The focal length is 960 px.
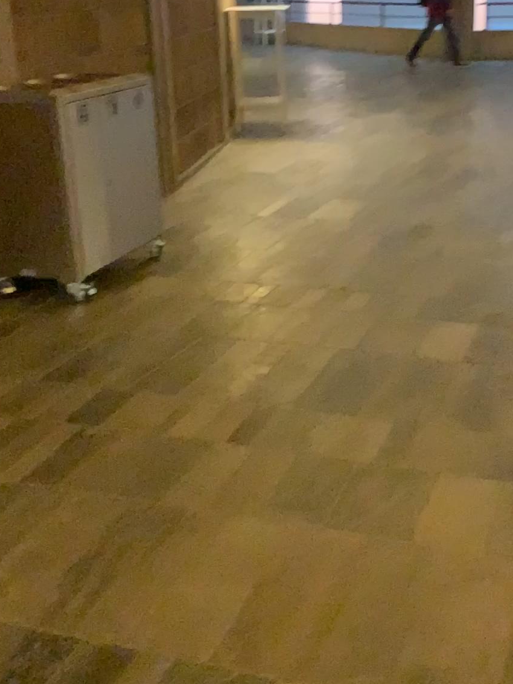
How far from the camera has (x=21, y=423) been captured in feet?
11.7

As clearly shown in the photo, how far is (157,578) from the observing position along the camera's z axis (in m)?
2.62

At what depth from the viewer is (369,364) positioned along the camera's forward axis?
3.88 meters

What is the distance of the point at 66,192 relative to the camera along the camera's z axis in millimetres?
4582

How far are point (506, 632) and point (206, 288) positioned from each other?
2.91 metres

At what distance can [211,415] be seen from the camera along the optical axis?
3525 mm

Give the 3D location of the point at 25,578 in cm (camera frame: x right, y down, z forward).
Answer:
(-61, 62, 266)

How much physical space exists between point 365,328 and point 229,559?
1.80 metres

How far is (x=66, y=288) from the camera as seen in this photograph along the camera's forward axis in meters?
4.84

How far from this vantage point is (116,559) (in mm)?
2712

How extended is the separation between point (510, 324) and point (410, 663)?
2.28m

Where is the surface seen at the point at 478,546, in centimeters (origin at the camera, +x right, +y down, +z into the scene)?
(61, 56, 268)

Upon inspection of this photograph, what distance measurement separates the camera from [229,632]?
7.85 ft

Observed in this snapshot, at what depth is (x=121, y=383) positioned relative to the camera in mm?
3849

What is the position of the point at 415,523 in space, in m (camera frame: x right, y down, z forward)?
(0.46, 0.52, 2.80)
